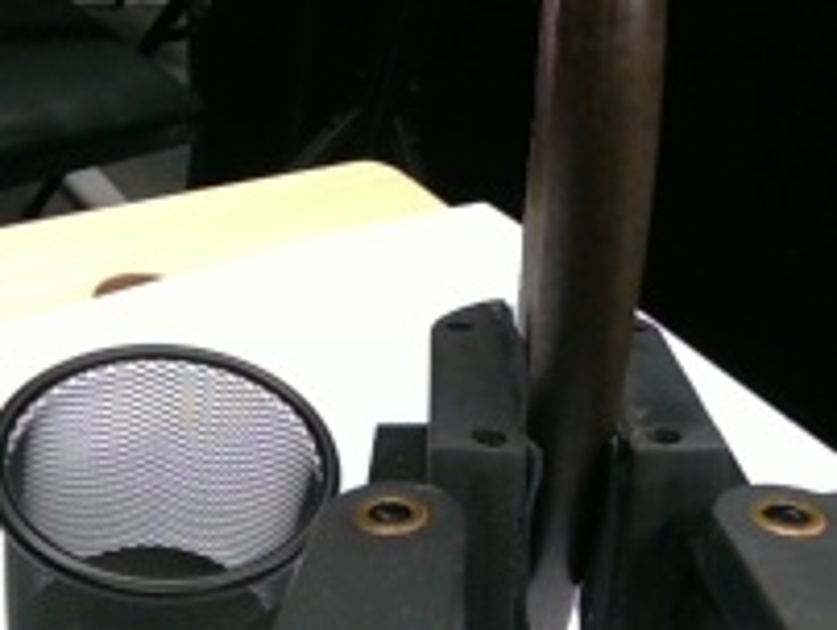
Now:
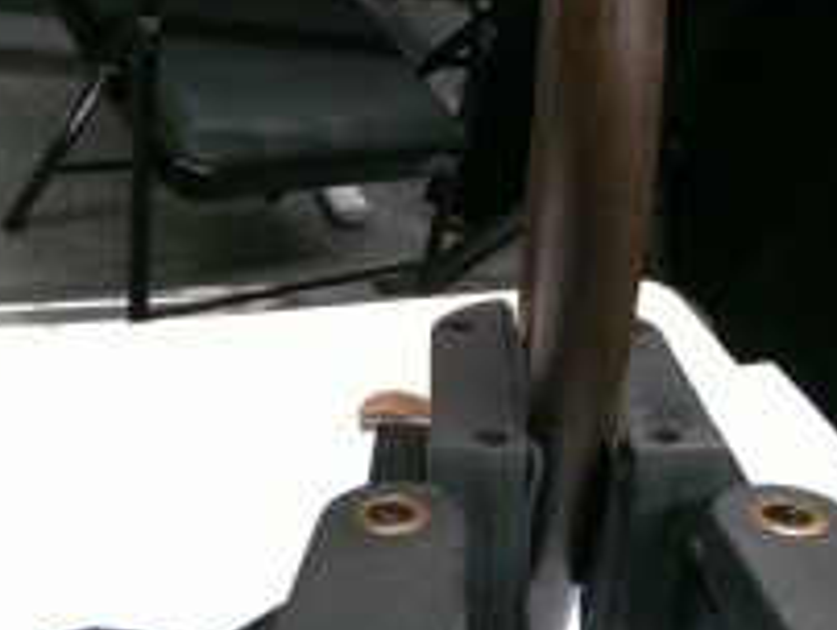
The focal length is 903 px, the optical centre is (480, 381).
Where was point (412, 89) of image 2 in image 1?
[138, 67]
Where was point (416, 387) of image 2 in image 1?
[147, 270]
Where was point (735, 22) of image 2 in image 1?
out of view
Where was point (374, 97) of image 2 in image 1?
[97, 78]
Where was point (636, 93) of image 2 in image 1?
on the gripper
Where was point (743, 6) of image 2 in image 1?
out of view
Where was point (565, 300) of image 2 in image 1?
on the gripper
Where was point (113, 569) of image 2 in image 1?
out of view
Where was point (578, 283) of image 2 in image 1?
on the gripper
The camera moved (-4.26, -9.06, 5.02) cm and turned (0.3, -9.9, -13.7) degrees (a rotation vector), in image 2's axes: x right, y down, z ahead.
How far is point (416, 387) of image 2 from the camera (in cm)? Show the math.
In image 1: (147, 270)
Lens distortion: small
Without the rotation = (147, 270) rotated by (-0.3, 9.9, 13.7) degrees = (347, 225)
Shift in y = 225 − 387 = -162 px
Pixels from centre = 225 − 381 = -156 px
Depth = (focal length × move down − pixels from centre × move ahead) ÷ shift = (903 × (-9.06) − (-156) × 5.02) ÷ (-162) = (-8181.18 − (-783.12)) ÷ (-162) = -7398.06 ÷ (-162) = 45.7 cm
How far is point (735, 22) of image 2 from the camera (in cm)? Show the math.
In image 1: out of view, so can't triangulate
Depth ≈ 123.7 cm
